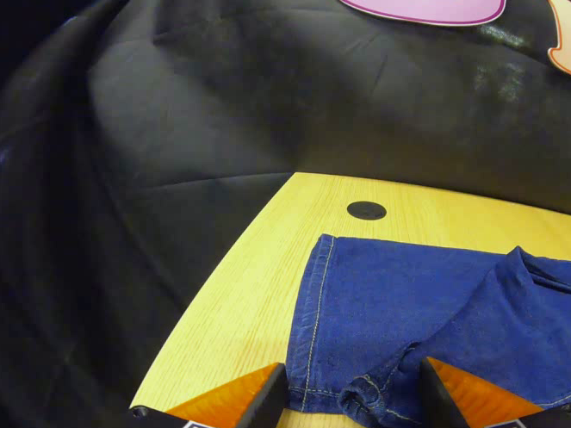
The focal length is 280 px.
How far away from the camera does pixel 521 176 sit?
0.356m

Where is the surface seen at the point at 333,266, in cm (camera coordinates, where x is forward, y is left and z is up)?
(24.7, -4.4, -5.5)

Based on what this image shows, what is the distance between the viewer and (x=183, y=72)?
1.348 ft

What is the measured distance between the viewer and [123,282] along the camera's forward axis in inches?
19.57

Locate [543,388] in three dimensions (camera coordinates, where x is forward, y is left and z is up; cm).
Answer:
(8.3, -16.4, -12.9)

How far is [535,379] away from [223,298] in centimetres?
26.4

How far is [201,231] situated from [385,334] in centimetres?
42.4

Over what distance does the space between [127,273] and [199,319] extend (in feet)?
1.307

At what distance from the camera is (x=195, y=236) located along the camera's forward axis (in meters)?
0.521

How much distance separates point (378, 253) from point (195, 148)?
0.377m

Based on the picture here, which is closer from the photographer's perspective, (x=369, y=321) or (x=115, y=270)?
(x=369, y=321)

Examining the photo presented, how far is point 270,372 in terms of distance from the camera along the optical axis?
0.411 ft

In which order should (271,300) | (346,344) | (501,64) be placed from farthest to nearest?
(501,64)
(271,300)
(346,344)

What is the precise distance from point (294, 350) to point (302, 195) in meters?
0.287

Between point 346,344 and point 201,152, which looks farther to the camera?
point 201,152

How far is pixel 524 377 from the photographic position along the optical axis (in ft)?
0.322

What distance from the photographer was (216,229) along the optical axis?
51.4 cm

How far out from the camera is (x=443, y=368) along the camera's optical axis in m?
0.104

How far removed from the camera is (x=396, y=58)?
0.337 meters

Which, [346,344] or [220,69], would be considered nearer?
[346,344]

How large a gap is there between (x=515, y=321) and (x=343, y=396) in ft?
0.502

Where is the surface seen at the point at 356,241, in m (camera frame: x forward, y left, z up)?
(0.279, -0.073, -0.032)

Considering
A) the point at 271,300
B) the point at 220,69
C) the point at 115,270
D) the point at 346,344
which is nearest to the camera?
the point at 346,344
